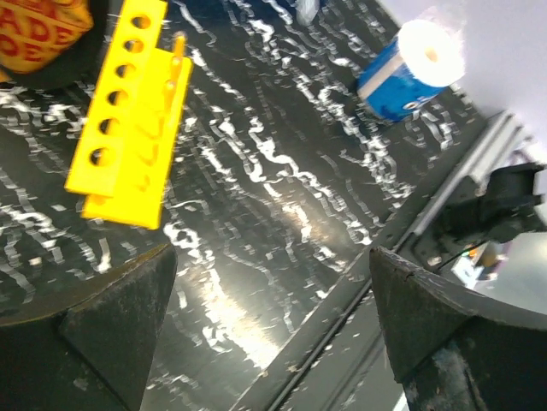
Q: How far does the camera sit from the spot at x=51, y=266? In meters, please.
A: I'd say 0.342 m.
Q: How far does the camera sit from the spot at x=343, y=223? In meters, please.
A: I'd say 0.474 m.
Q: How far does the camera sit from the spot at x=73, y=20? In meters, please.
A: I'd say 0.318 m.
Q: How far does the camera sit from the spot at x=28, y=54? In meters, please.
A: I'd say 0.338 m.
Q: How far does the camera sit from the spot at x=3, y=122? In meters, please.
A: I'd say 0.362 m.
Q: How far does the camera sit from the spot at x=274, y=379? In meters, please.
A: I'd say 0.391 m.
